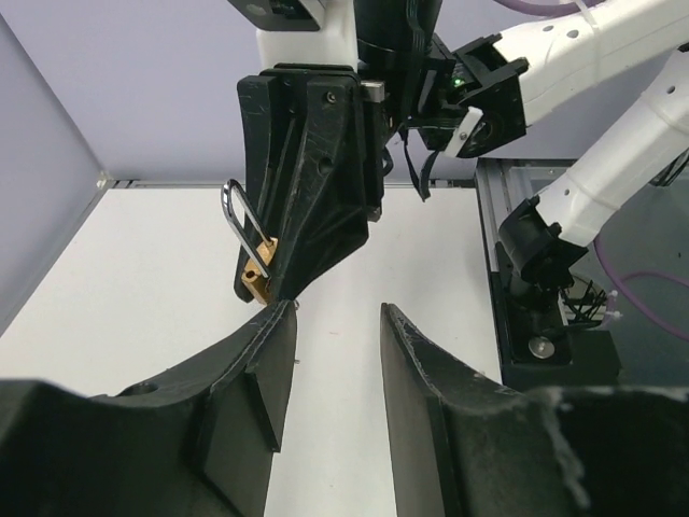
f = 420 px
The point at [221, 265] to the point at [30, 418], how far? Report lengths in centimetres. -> ~65.3 centimetres
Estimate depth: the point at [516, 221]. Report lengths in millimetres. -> About 485 millimetres.
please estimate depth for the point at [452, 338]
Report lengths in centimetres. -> I'd estimate 54.7 centimetres.
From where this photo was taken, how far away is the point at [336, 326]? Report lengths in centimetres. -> It's 57.3 centimetres away.
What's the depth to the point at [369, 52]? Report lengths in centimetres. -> It's 26.3 centimetres away.
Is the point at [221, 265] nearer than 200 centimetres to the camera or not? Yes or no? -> Yes.
